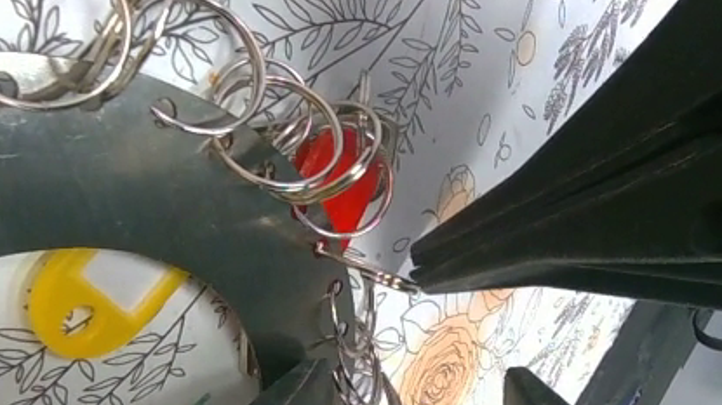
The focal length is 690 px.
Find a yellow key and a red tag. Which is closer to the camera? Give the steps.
Yellow key: pixel (61, 289), depth: about 10.8 cm
Red tag: pixel (348, 205), depth: about 14.8 cm
Depths: 10.8 < 14.8
Answer: yellow key
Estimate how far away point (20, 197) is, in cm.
9.8
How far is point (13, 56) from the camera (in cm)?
9.1
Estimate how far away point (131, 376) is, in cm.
12.3
